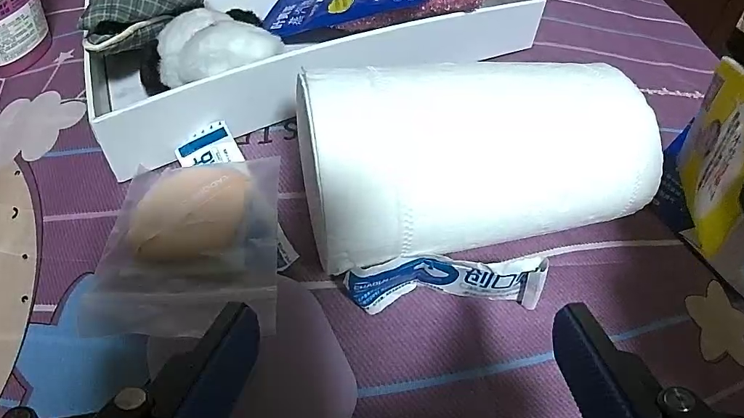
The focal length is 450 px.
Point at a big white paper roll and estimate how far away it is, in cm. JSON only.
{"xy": [437, 157], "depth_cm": 13.7}
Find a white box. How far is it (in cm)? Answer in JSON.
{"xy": [139, 128], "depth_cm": 16.0}
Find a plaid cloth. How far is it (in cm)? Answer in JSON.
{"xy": [123, 20], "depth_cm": 17.5}
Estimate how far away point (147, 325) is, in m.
0.123
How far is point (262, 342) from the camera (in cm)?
14.4
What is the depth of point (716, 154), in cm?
16.0
